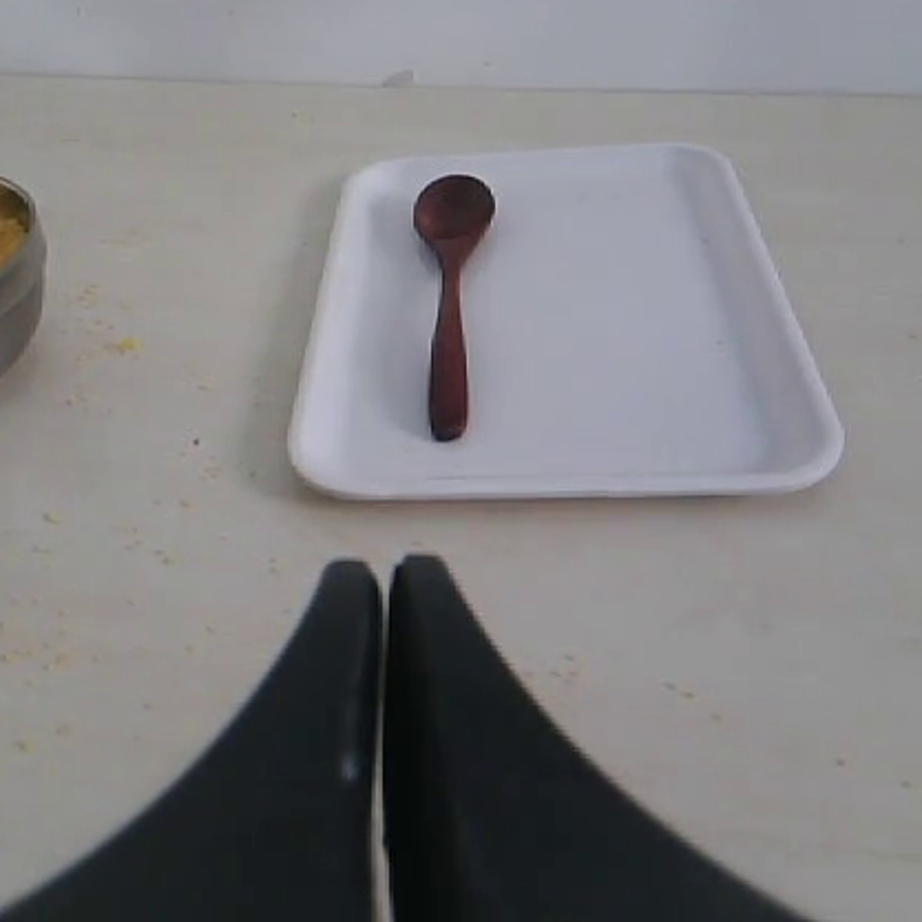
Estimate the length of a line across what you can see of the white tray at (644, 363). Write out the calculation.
Real span ≈ 19.6 cm
Edges: (312, 327), (791, 317)
Apparent span = √((791 − 312)² + (327 − 317)²) = 479 px
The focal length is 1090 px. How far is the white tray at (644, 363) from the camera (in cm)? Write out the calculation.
Distance = focal length × real span ÷ apparent span = 1090 × 19.6 ÷ 479 = 44.6 cm
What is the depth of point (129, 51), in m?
0.73
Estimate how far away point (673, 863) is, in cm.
6.6
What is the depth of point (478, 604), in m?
0.35
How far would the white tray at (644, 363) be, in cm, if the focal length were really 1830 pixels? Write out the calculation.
Distance = focal length × real span ÷ apparent span = 1830 × 19.6 ÷ 479 = 74.9 cm
